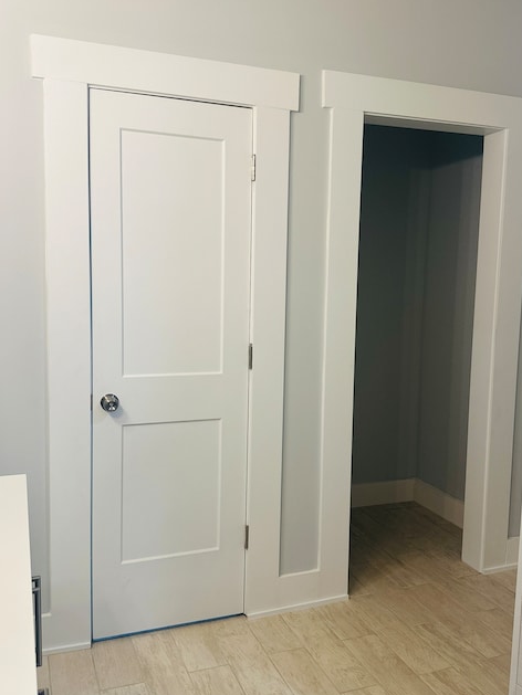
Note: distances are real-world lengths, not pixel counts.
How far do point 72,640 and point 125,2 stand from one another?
227 centimetres

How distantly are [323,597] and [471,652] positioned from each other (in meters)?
0.64

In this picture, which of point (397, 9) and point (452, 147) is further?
point (452, 147)

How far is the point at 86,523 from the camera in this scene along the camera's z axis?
8.12 feet

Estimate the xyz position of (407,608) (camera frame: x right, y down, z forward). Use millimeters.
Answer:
(613, 1091, 2813)

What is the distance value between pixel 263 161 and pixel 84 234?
2.38 feet

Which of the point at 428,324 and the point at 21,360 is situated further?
the point at 428,324

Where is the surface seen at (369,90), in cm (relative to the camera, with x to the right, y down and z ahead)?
(43, -103, 267)

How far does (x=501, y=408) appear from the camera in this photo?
122 inches

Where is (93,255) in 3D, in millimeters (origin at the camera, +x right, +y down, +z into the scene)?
(-590, -324, 2395)

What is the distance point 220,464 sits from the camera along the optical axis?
105 inches

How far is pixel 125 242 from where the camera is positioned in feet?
8.00

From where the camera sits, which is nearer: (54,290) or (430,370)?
(54,290)

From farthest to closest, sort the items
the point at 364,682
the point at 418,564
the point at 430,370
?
the point at 430,370 > the point at 418,564 > the point at 364,682

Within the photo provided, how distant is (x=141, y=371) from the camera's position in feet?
8.26

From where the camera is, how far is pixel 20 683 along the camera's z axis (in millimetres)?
925

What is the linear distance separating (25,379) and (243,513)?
0.99 m

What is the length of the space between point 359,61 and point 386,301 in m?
1.65

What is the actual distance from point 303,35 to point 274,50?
0.13m

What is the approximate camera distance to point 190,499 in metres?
2.64

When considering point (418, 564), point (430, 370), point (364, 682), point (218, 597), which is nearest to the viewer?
point (364, 682)

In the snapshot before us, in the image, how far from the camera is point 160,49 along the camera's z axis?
2385 millimetres

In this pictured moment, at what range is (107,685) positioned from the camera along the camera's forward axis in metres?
2.27
